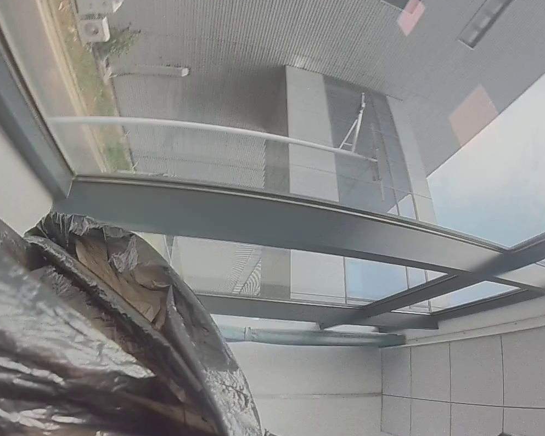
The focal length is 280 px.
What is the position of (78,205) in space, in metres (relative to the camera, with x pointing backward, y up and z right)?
(-0.811, 0.067, -0.617)

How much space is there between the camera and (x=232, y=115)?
701 mm

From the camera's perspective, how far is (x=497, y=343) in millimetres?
1959

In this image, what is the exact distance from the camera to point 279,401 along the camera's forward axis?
2899 mm

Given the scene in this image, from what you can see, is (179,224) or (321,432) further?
(321,432)

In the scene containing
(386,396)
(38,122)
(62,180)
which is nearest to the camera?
(38,122)

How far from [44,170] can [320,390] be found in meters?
3.52

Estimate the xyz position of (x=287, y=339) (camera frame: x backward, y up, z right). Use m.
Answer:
(-3.037, -1.363, 0.185)

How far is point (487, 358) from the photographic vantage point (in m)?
2.00

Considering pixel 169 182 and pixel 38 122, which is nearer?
pixel 38 122

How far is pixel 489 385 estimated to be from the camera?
186.5cm

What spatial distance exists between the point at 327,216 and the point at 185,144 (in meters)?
0.53

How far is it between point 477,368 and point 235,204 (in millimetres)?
2672

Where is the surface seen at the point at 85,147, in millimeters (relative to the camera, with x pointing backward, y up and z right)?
(-739, 229, -527)

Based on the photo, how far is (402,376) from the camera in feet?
9.80

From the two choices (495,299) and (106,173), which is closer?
(106,173)

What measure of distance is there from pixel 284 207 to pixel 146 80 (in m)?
0.57

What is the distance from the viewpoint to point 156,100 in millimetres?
638

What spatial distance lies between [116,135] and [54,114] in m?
0.17

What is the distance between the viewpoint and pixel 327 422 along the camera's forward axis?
288.7cm

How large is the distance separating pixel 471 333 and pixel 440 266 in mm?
1925

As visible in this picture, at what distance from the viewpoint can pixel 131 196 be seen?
868mm

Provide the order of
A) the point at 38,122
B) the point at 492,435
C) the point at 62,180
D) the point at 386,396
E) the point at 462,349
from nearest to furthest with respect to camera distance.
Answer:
the point at 38,122 < the point at 62,180 < the point at 492,435 < the point at 462,349 < the point at 386,396
